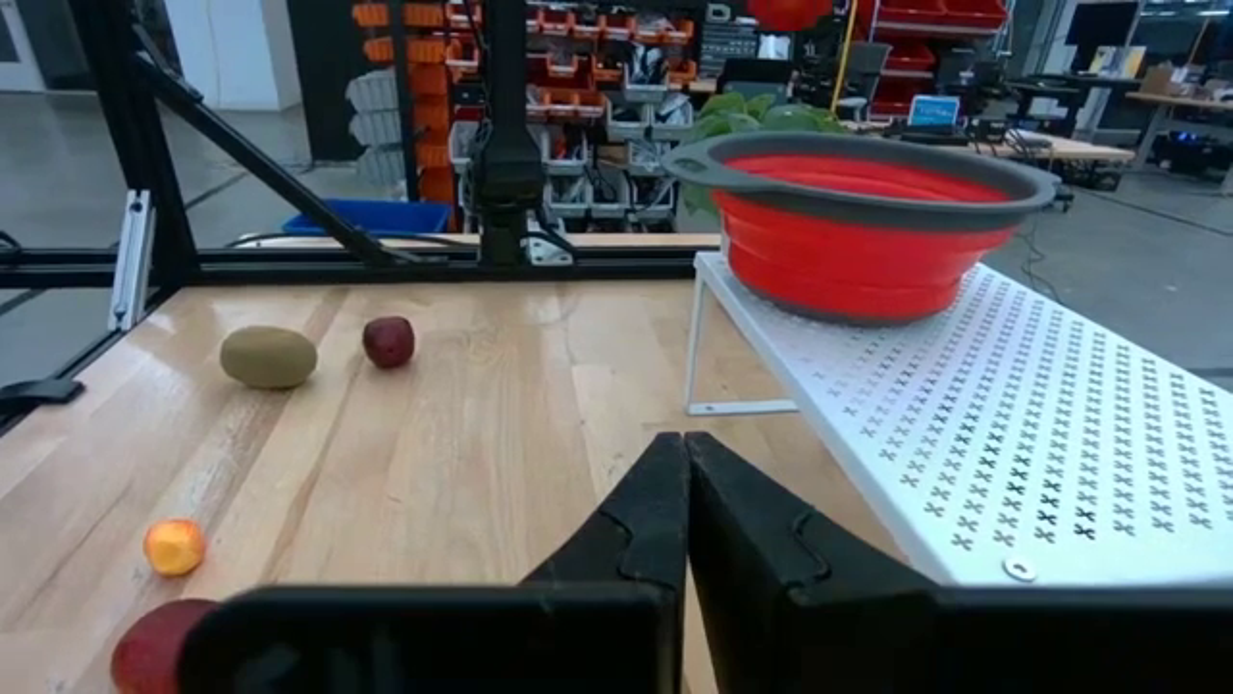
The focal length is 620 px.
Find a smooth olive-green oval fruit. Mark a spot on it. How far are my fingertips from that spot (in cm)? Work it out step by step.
Where the fingertips would meet: at (678, 456), depth: about 10.9 cm
Smooth olive-green oval fruit: at (266, 355), depth: about 49.9 cm
Ahead = object depth - fingertip depth = 49.9 - 10.9 = 39.0 cm
Right of the fingertips: about -29.5 cm
Down from the fingertips: about -1.4 cm
Total distance = sqrt(ahead^2 + right^2 + down^2) = sqrt(39.0^2 + (-29.5)^2 + (-1.4)^2) = 48.9 cm
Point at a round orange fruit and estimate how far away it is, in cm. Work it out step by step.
Location: (174, 546)
Edges: (174, 519), (174, 575)
Size in pixels = 575 - 519 = 56 px
Actual size: about 3.0 cm
Distance = focal length * actual size / size in pixels = 620 * 3.0 / 56 = 33.2 cm
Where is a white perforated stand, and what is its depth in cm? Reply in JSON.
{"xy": [1025, 440], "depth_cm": 26.1}
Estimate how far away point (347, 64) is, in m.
3.982
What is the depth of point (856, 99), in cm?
370.2
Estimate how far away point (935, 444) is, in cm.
25.7
